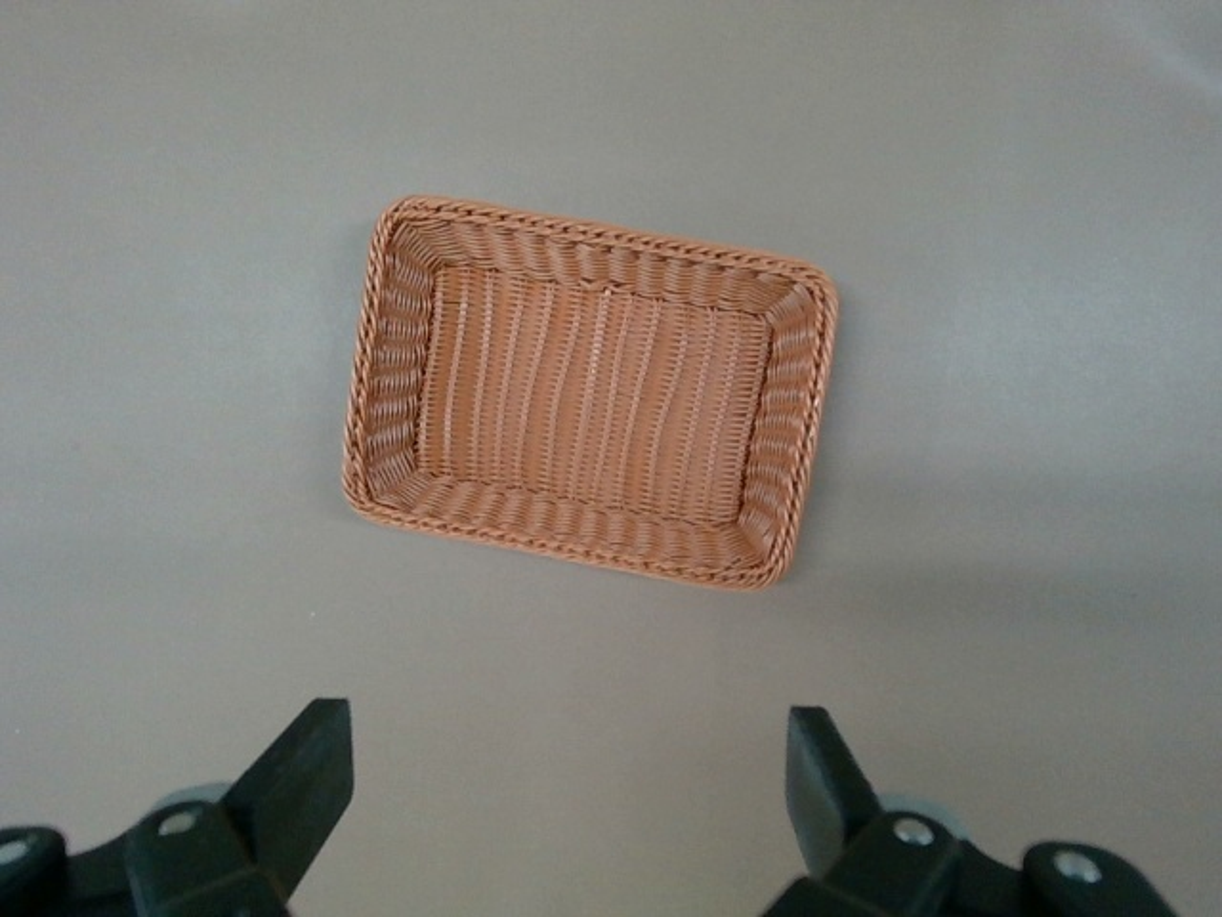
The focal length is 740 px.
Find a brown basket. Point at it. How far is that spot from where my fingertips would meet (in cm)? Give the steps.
Where the fingertips would meet: at (570, 746), depth ≈ 16.4 cm
Brown basket: at (592, 392), depth ≈ 60.3 cm
Forward = object depth - fingertip depth = 60.3 - 16.4 = 43.9 cm
Right of the fingertips ≈ -0.9 cm
Down from the fingertips ≈ -12.2 cm
Total distance = √(forward² + right² + down²) = √(43.9² + (-0.9)² + (-12.2)²) = 45.6 cm
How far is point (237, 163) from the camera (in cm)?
59.8
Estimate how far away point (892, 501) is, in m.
0.599
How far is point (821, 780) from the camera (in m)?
0.123
